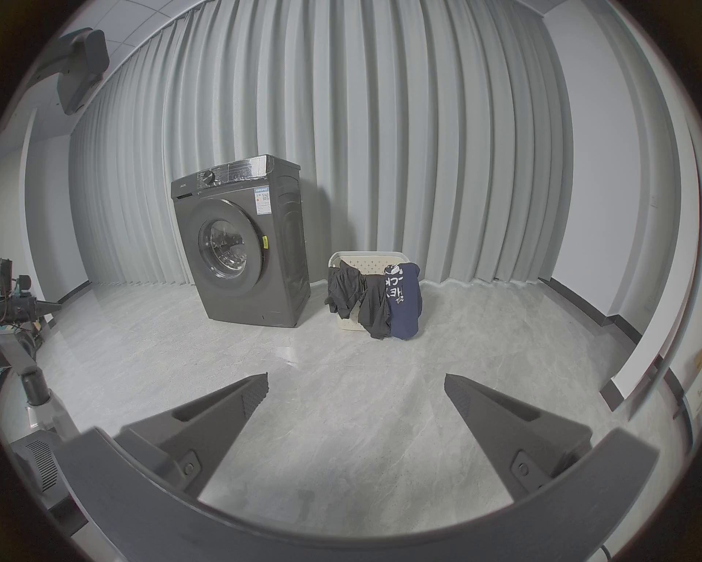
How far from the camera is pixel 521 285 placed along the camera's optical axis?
135.6cm

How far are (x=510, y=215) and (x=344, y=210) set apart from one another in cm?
127.4

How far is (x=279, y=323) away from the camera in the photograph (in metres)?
0.961

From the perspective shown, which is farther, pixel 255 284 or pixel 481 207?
pixel 481 207

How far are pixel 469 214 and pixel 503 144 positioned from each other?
59.2 cm

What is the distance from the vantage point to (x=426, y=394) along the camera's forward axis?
62.1 cm

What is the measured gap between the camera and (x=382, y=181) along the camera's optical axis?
114.7 centimetres

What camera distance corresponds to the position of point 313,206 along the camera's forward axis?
1232mm

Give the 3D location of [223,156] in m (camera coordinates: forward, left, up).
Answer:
(1.028, 0.896, 0.870)

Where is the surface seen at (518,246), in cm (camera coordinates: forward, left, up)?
(121.6, -133.8, 28.1)

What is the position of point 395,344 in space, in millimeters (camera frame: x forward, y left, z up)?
(868, -210, -304)

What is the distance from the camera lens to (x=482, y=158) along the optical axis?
99.1 centimetres

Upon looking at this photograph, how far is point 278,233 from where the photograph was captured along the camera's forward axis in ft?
2.520

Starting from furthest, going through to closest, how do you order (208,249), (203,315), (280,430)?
(203,315) > (208,249) > (280,430)

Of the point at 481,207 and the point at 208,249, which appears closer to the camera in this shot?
the point at 208,249

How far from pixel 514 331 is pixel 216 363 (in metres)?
1.584

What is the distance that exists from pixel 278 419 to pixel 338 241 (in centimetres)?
106.8

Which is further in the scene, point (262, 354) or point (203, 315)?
point (203, 315)

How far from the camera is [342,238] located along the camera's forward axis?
1.307 meters

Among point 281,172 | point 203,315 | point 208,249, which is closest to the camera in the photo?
point 281,172

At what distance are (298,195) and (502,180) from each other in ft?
4.579

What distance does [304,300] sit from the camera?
1.153m

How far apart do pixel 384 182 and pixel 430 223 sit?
0.423 m
